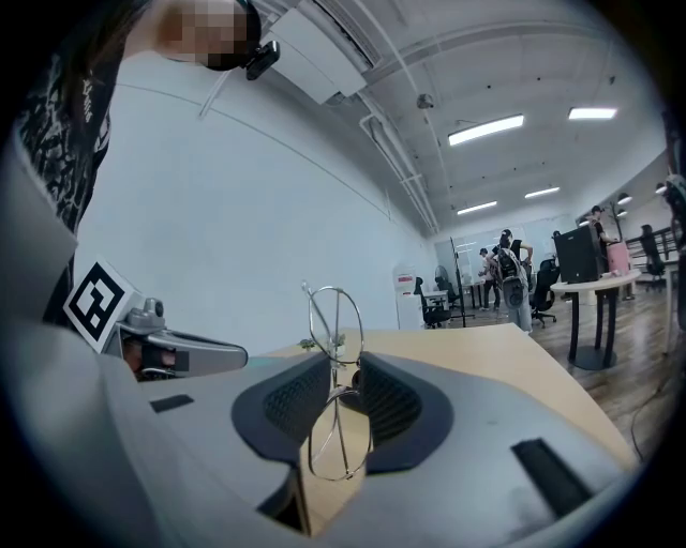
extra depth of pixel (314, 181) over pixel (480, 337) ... 0.76 metres
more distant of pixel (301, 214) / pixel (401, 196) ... pixel (401, 196)
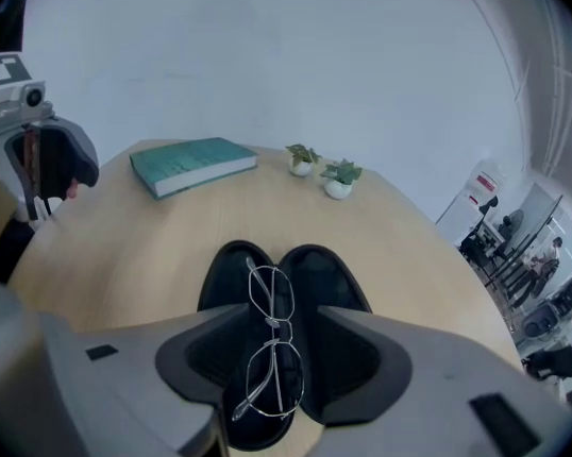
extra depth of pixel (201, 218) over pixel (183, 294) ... 0.08 metres
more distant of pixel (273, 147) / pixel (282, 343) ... pixel (273, 147)
